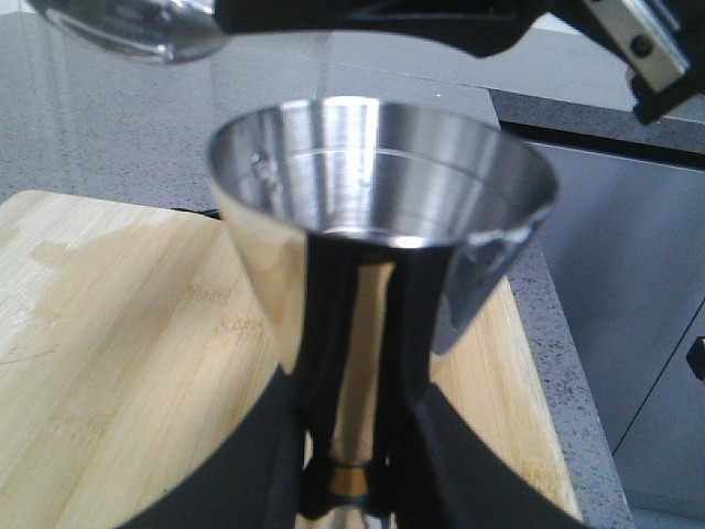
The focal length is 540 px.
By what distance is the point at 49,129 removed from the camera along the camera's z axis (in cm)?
42.7

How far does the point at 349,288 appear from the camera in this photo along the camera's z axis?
0.072m

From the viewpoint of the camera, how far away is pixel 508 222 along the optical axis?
0.408 ft

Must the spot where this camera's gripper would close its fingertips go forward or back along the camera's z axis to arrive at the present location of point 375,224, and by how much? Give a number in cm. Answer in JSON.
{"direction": "forward", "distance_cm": 2.6}

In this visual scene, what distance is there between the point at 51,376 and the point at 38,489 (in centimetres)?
4.7

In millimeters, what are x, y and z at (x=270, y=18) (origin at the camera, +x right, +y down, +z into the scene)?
(-14, -38, 93)

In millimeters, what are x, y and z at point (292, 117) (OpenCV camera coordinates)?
(-15, -30, 131)

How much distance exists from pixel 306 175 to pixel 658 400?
101.3cm

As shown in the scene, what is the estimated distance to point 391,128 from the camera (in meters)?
0.137

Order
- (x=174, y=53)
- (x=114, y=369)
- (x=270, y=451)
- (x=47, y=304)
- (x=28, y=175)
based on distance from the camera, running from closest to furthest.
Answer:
1. (x=270, y=451)
2. (x=174, y=53)
3. (x=114, y=369)
4. (x=47, y=304)
5. (x=28, y=175)

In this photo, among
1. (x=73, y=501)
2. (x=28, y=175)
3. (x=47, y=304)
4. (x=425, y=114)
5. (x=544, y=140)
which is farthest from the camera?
(x=544, y=140)

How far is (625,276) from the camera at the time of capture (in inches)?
32.53

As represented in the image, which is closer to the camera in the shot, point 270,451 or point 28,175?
point 270,451

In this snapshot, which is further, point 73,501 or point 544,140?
point 544,140

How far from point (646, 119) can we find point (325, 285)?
8.7 centimetres

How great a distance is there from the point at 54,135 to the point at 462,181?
0.390 m

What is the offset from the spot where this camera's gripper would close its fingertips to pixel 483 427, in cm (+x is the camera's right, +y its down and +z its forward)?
(5.0, 3.7, 9.0)

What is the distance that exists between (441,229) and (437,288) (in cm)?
6.3

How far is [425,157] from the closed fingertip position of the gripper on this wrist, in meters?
0.061

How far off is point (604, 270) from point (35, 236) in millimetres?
772

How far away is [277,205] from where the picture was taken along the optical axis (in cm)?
13.2

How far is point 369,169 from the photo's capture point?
5.46 inches

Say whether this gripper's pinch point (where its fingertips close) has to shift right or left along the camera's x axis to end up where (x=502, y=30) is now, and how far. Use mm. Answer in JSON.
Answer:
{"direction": "right", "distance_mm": 34}

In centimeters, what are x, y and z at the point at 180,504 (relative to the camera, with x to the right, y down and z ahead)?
(-2.0, 3.0, 6.2)

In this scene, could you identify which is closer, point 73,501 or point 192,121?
point 73,501

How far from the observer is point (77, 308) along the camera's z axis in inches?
9.21

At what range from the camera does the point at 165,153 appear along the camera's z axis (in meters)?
0.417
